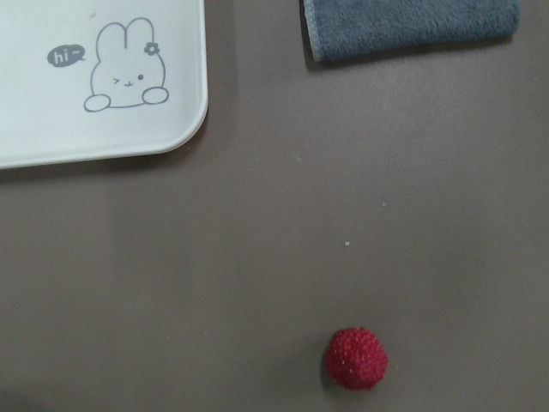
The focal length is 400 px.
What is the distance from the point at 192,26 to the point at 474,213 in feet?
0.698

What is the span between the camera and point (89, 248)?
0.837ft

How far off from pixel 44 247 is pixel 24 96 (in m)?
0.107

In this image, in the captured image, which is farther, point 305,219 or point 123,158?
point 123,158

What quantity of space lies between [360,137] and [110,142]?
6.36 inches

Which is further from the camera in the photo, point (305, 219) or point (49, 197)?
point (49, 197)

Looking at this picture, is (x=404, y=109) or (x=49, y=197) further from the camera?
(x=49, y=197)

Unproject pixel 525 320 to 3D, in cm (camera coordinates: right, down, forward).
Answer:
(13.6, 6.3, 21.5)

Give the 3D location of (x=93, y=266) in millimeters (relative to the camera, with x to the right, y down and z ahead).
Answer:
(-117, 39, 253)

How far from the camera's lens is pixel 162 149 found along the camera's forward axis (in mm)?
246

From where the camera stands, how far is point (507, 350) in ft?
0.704

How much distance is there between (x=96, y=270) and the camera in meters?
0.252

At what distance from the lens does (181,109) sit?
25.7 centimetres

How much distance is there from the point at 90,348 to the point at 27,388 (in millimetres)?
48

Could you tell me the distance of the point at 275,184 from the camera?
0.802 feet

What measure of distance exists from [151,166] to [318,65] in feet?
0.410

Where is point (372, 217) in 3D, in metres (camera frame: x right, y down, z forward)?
(0.057, 0.008, 0.234)

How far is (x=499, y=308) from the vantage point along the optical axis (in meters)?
0.218

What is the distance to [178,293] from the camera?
9.59 inches

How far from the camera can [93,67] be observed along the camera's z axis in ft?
0.890

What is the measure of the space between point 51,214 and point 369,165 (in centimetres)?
20.8
